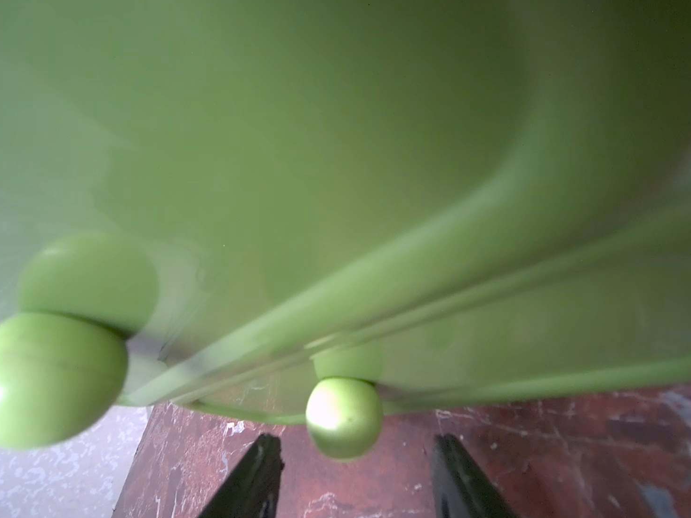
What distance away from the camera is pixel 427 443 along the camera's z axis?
0.118 metres

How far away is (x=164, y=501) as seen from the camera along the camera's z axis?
304mm

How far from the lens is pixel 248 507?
67 millimetres

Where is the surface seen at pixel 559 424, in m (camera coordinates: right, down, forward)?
(0.062, 0.045, 0.089)

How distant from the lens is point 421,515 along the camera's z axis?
10.9cm

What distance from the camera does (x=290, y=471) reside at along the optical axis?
0.575 feet

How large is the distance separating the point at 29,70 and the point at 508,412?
12.7 centimetres

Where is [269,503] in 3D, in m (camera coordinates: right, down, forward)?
(-0.019, 0.058, 0.080)

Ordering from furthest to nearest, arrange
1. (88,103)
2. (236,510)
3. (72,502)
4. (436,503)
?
(72,502) → (436,503) → (236,510) → (88,103)

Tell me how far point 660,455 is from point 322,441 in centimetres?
8.3

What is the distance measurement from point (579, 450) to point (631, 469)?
0.011 metres

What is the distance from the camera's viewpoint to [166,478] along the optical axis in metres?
0.322

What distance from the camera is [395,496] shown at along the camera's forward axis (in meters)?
0.120

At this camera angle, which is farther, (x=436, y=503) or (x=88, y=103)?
(x=436, y=503)

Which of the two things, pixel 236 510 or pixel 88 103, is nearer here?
pixel 88 103

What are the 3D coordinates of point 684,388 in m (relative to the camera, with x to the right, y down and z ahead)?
(0.081, 0.029, 0.073)

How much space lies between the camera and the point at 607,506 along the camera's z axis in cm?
7.5

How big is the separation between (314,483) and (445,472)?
0.333 ft

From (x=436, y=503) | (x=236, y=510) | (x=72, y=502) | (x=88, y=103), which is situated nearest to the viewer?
(x=88, y=103)

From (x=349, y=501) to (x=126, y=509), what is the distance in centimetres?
41.7

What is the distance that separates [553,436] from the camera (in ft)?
0.292

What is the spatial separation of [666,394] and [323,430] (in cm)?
8.7
